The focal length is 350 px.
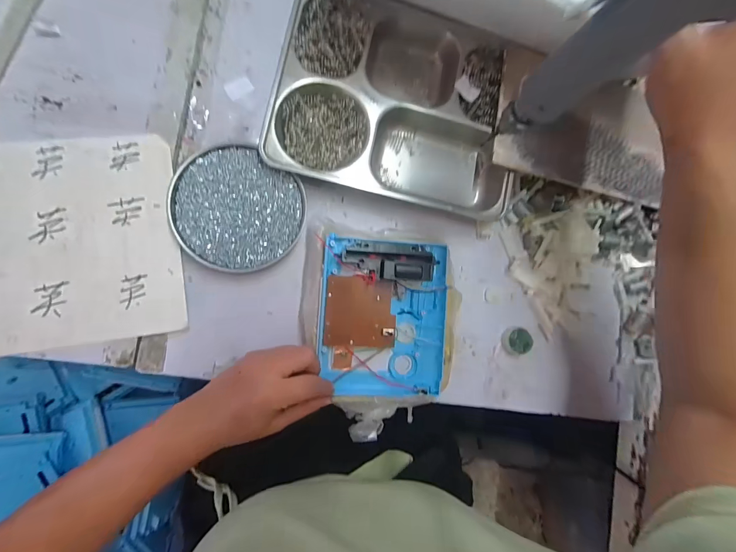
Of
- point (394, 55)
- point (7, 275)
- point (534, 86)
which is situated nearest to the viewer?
point (534, 86)

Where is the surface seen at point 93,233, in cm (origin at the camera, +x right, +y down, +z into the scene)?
(-28.3, -4.4, 35.8)

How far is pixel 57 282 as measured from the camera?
0.354 metres

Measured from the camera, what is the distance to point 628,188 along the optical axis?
41.6 centimetres

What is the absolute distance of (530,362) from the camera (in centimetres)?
43.5

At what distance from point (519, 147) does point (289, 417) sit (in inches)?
14.81

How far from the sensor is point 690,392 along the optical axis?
0.278m

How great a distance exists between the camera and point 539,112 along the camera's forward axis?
0.229 m

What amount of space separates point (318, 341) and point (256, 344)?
7.8 centimetres

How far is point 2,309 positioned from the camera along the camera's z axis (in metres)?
0.348

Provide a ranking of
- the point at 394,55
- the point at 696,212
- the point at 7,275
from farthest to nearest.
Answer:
1. the point at 394,55
2. the point at 7,275
3. the point at 696,212

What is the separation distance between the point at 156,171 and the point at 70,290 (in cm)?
14.8

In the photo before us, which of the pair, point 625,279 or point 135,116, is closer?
point 135,116

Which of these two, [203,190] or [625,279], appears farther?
[625,279]

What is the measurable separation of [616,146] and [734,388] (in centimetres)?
29.0

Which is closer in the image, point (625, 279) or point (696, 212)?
point (696, 212)

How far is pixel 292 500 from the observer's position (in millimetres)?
300

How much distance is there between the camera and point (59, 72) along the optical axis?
357mm

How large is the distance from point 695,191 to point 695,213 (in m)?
0.016

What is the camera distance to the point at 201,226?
14.31 inches

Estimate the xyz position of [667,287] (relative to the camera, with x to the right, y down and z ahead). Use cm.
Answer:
(24.6, 0.9, 28.3)

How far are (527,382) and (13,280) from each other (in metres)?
0.574

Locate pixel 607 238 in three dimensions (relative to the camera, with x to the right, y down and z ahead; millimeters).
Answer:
(308, -48, 439)
